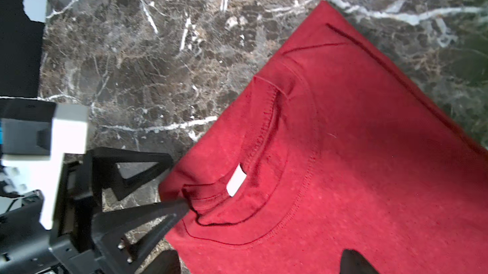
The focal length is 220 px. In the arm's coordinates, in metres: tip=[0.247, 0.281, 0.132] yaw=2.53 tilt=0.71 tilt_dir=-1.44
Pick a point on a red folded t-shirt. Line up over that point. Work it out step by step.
Red folded t-shirt: pixel (354, 151)
Spot straight below the gripper: (322, 199)
Offset right in the picture ≈ 0.025 m
Offset up in the picture ≈ 0.038 m
Picture right, in the arm's axes = (cos(yaw), sin(yaw)) = (cos(2.53), sin(2.53)) = (-0.819, 0.574)
Picture up, in the arm's axes = (-sin(yaw), cos(yaw)) = (-0.574, -0.819)
Move = offset right × picture right + offset up × picture up = 0.025 × (-0.819, 0.574) + 0.038 × (-0.574, -0.819) = (-0.042, -0.017) m
New position = tip + move = (0.247, 0.281) + (-0.042, -0.017) = (0.205, 0.264) m
Length of the move = √((-0.042)² + (-0.017)²) = 0.045 m
Already lined up (within 0.02 m)? 0.045 ≥ 0.02, so no
